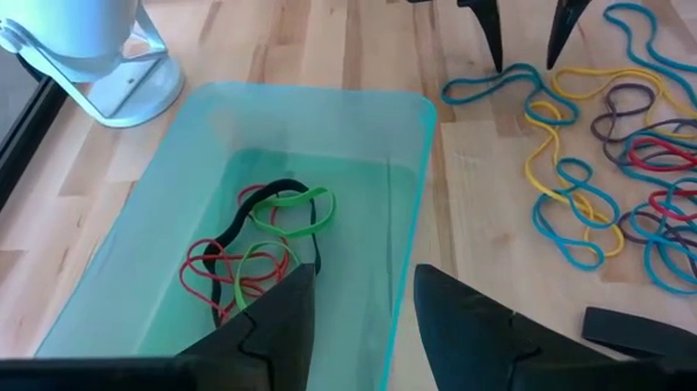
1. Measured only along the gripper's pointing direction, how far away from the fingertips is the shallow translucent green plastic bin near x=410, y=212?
Approx. 17.0 cm.
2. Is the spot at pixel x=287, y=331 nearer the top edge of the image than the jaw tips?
No.
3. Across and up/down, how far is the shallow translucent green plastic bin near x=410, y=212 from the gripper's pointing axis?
Right by 4.8 cm, down by 4.0 cm.
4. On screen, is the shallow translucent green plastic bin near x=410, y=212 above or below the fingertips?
Above.
